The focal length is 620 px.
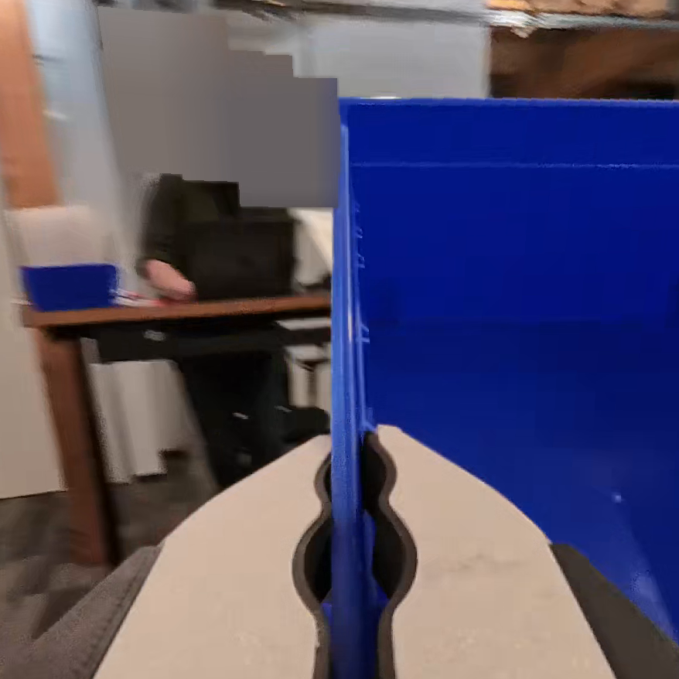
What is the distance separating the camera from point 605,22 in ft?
16.80

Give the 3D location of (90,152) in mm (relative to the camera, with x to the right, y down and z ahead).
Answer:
(-1375, -950, 3846)

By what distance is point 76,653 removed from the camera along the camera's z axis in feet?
0.23

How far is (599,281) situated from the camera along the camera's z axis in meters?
0.33

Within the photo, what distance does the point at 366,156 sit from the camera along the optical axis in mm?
307

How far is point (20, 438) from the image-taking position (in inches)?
149.62

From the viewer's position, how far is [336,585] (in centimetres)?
9.9

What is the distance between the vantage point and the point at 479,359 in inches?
12.28

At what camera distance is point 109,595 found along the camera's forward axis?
8.0 centimetres

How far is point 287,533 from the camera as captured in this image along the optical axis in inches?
3.61
